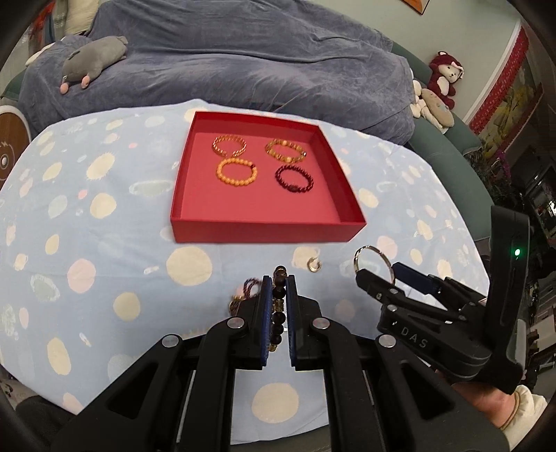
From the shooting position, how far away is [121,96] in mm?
586

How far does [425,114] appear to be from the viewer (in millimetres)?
1322

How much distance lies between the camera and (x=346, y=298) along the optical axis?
0.26m

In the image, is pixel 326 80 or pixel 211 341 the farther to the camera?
pixel 326 80

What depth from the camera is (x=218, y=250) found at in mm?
252

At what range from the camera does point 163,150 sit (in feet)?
1.05

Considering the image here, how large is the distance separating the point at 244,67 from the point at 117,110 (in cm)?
63.7

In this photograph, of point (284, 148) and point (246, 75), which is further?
point (246, 75)

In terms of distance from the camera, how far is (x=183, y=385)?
53 millimetres

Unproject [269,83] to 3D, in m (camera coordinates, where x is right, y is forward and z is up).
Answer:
(-0.037, 0.772, 0.611)

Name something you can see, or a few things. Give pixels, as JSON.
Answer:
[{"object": "dark bead bracelet", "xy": [279, 294]}, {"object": "bangle", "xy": [371, 258]}]

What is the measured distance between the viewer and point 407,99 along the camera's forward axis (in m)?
1.06

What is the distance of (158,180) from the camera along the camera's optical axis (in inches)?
11.11

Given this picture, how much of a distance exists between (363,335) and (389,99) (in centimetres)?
131.6

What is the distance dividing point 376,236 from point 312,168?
16.9 centimetres

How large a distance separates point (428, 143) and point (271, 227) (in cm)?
131.7

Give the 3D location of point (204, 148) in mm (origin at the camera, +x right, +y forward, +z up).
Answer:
(-130, 344, 137)

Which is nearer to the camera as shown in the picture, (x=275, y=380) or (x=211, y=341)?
(x=211, y=341)
